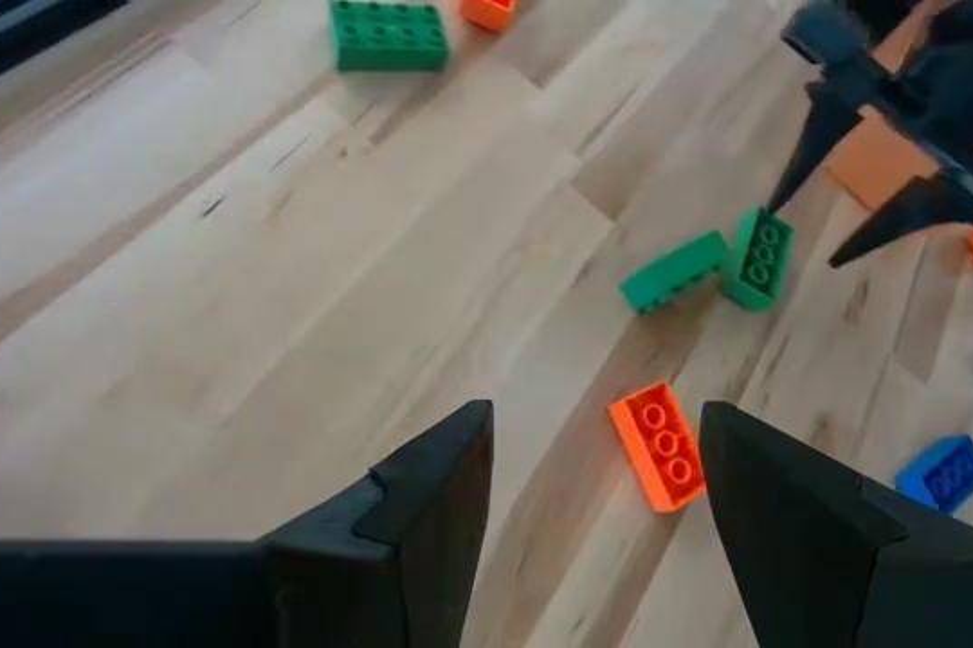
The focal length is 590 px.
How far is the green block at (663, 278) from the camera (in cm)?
36.0
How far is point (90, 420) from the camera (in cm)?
25.0
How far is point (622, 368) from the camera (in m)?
0.352
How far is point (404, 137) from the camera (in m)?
0.343
